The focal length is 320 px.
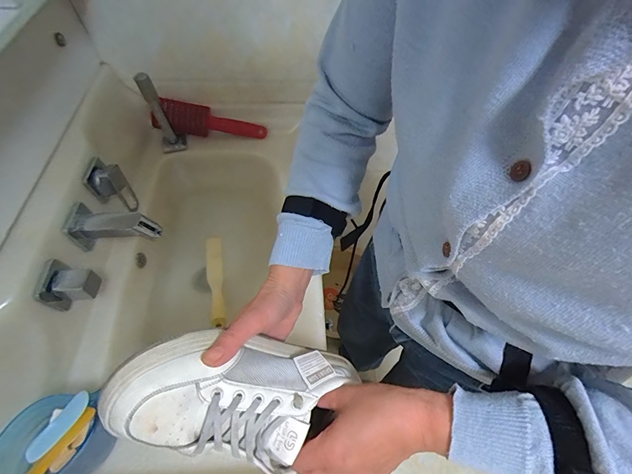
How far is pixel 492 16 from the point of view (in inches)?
6.83

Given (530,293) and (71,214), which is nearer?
(530,293)

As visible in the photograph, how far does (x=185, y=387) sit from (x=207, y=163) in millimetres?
564

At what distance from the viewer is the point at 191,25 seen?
0.683m

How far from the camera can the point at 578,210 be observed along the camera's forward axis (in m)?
0.157

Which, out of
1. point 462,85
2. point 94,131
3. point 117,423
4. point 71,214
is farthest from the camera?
point 94,131

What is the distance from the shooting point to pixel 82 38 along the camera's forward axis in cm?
55.6

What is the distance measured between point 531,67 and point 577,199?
0.233ft

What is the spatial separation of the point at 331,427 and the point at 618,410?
0.678ft

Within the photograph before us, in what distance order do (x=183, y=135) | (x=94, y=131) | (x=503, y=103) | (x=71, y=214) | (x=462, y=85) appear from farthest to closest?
(x=183, y=135), (x=94, y=131), (x=71, y=214), (x=462, y=85), (x=503, y=103)

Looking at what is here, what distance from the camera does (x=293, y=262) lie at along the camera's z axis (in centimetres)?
34.6

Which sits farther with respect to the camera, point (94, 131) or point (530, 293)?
point (94, 131)

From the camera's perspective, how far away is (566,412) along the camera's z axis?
0.231 metres

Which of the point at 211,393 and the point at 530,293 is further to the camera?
the point at 211,393

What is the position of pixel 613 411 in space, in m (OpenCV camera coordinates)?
(0.204, 0.120, 0.221)

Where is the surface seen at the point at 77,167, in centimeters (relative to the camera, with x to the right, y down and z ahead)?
(-38.4, -11.2, 51.8)

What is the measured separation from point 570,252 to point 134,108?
0.783 metres

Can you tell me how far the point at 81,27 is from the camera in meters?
0.527

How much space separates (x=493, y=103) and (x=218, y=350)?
0.257 m

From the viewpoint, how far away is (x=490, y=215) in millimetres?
191

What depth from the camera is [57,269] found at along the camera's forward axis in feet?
1.470

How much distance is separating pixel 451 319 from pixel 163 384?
26.2 centimetres

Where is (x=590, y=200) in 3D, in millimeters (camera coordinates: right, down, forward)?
(131, -17, 154)
